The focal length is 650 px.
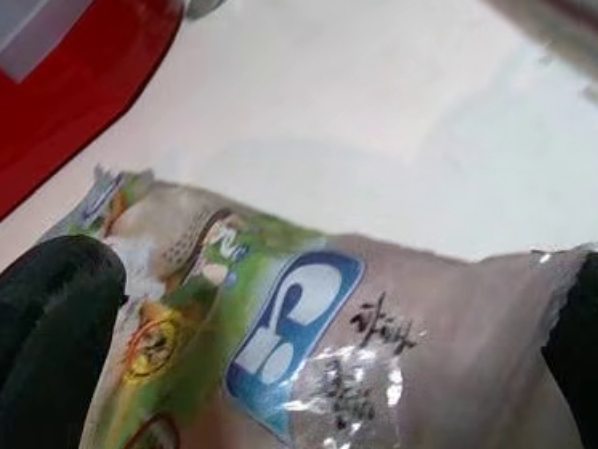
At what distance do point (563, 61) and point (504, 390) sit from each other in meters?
0.098

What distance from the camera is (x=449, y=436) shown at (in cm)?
8.8

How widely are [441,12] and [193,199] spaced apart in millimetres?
106

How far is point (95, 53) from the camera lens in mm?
373

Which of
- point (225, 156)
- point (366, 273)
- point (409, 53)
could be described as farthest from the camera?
point (225, 156)

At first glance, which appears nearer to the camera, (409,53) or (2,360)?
(2,360)

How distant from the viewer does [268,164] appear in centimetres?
21.9

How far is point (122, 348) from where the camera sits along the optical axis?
0.139 meters

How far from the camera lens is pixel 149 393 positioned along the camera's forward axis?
0.124 m

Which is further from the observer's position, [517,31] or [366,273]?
[517,31]

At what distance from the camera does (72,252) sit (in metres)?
0.087

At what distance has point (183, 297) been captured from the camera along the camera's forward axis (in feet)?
0.449

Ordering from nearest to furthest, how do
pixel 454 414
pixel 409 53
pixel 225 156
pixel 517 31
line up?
pixel 454 414, pixel 517 31, pixel 409 53, pixel 225 156

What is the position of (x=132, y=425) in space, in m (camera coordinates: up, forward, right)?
(-0.038, 0.121, -0.032)

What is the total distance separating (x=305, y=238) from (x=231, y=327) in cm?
2.3

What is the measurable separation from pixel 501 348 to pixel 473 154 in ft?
0.249

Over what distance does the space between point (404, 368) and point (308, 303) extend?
0.023m

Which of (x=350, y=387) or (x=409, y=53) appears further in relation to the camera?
(x=409, y=53)

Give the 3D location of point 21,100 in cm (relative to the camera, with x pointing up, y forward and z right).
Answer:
(7.4, 37.2, -16.5)

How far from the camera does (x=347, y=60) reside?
0.231 meters

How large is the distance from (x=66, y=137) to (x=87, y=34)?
6.4cm

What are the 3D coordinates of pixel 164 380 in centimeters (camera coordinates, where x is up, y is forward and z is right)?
(-3.0, 12.4, -2.6)

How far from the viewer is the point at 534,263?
0.300 ft
